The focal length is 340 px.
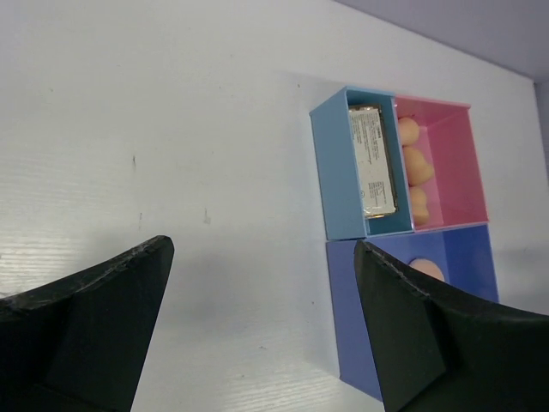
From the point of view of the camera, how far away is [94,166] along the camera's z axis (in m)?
0.309

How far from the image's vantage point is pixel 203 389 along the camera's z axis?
325 mm

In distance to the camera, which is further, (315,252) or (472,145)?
(472,145)

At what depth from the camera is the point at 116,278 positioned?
101mm

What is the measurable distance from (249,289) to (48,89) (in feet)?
0.882

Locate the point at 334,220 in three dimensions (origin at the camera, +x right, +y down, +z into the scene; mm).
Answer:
(70, 13, 397)

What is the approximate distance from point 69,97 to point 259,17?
0.801ft

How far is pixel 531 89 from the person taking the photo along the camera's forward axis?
28.31 inches

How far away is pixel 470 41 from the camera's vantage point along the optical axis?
59.5 centimetres

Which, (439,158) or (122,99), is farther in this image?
(439,158)

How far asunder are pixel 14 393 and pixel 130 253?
58 millimetres

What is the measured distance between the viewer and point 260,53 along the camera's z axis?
410 mm

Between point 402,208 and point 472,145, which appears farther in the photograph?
point 472,145

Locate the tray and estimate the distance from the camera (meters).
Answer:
(330, 172), 0.398 meters

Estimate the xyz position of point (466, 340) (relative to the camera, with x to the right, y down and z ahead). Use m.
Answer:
(0.036, 0.024, 0.062)

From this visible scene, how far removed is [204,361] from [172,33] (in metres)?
0.344

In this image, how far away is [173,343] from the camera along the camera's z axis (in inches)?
12.54

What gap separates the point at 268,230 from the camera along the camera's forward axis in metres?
0.381

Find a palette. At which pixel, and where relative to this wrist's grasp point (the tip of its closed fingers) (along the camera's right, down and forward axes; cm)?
(372,160), offset (11.7, -7.2, 23.2)
